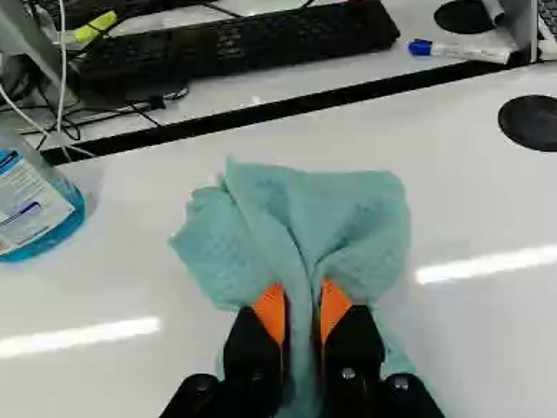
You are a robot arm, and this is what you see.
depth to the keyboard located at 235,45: 48.5 centimeters
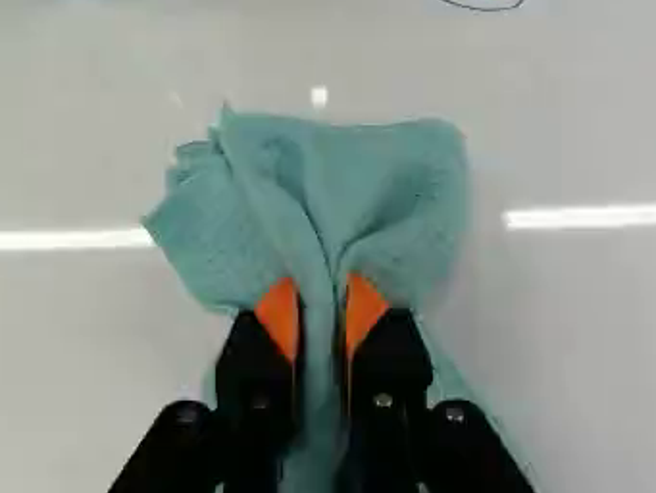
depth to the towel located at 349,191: 17.4 centimeters
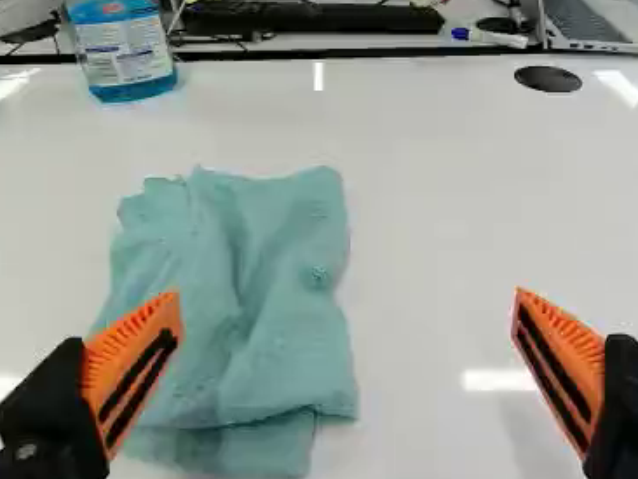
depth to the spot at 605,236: 33.4 centimeters
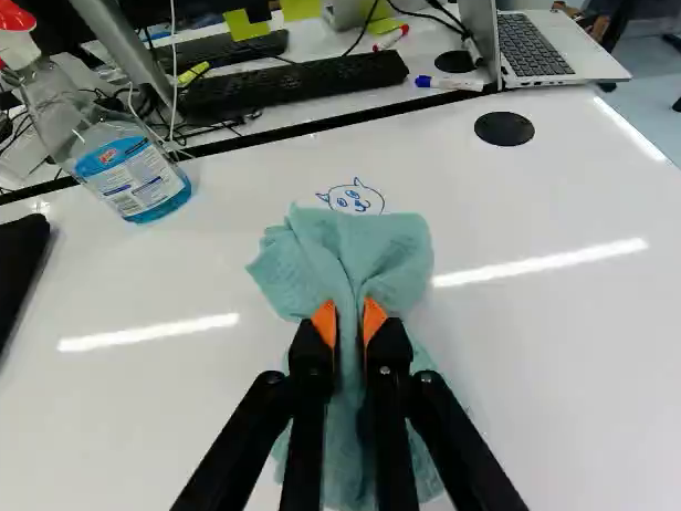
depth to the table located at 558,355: 24.8 centimeters
